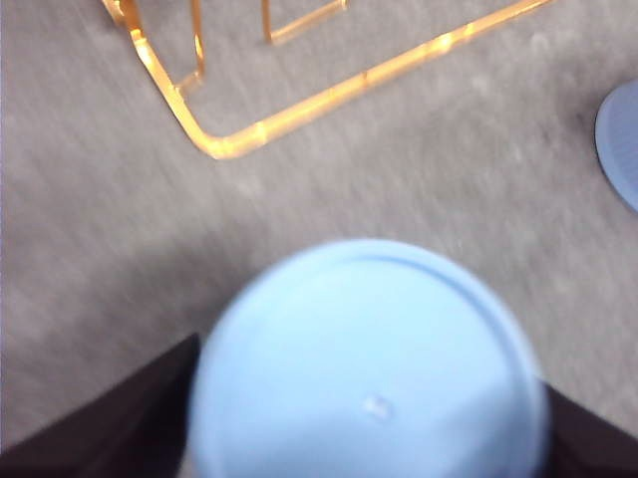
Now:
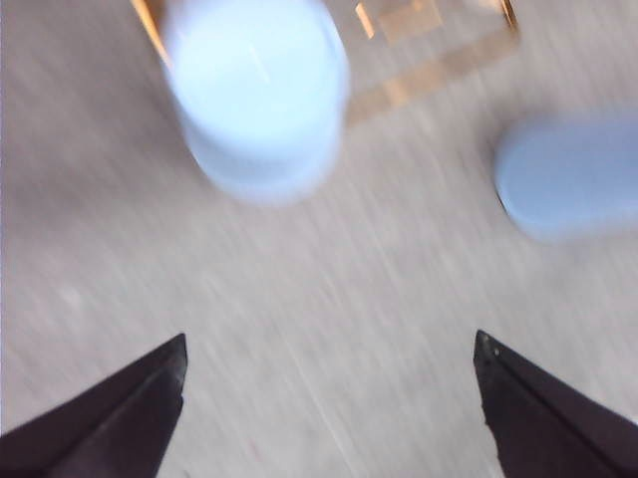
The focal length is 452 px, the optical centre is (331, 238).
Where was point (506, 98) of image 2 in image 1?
[590, 66]
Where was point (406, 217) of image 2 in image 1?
[489, 223]
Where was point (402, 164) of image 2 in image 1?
[469, 151]
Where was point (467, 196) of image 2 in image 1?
[571, 191]
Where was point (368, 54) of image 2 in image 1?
[401, 20]
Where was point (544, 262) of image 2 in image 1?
out of view
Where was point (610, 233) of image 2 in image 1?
out of view
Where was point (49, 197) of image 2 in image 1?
out of view
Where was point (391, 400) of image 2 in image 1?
out of view
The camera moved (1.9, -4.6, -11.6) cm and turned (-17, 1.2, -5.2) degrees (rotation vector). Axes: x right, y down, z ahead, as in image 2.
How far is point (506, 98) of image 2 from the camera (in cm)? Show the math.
In image 1: (590, 66)
Lens distortion: small
Without the rotation = (590, 66) rotated by (17, -1.2, 5.2) degrees = (644, -79)
Parallax in y = -79 - 98 = -177 px
Pixels from centre = -79 - 238 = -317 px
Depth = (focal length * move down - pixels from centre * move ahead) / parallax = (452 * (-4.6) - (-317) * (-11.6)) / (-177) = (-2079.2 - 3677.2) / (-177) = -5756.4 / (-177) = 32.5 cm
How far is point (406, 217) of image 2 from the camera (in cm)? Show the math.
In image 1: (489, 223)
Lens distortion: small
Without the rotation = (489, 223) rotated by (17, -1.2, 5.2) degrees = (493, 99)
Parallax in y = 99 - 217 = -118 px
Pixels from centre = 99 - 238 = -139 px
Depth = (focal length * move down - pixels from centre * move ahead) / parallax = (452 * (-4.6) - (-139) * (-11.6)) / (-118) = (-2079.2 - 1612.4) / (-118) = -3691.6 / (-118) = 31.3 cm
